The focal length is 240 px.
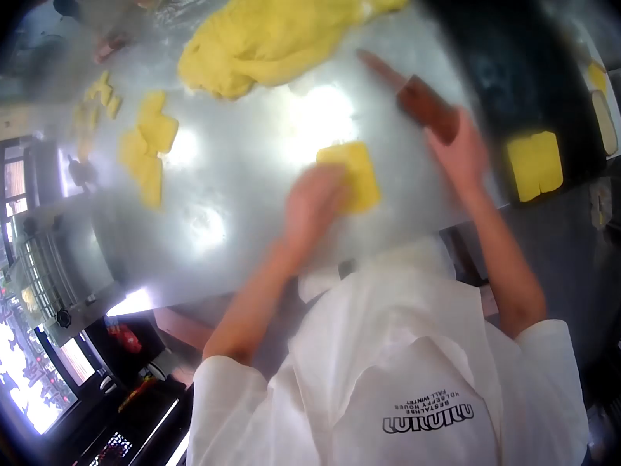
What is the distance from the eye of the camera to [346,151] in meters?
0.418

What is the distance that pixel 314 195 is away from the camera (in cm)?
33.7

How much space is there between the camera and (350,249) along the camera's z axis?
0.473 metres

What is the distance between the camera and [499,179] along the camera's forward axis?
1.202ft

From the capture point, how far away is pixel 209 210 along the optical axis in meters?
0.529

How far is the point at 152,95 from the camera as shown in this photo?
467 millimetres

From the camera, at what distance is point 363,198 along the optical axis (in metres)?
0.446

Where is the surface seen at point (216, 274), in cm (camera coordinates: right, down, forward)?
(-26.3, 11.6, 62.2)

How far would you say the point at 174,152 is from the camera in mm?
512

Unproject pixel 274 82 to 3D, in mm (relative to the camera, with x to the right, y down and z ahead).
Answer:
(-76, -298, 404)

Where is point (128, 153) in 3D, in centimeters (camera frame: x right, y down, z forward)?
(-53.0, -22.2, 51.1)

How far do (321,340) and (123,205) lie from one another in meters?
0.696

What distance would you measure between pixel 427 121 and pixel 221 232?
500mm

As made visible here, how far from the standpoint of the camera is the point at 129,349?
6.678 ft

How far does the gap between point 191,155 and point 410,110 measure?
0.491 meters

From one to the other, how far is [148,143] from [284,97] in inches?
15.45
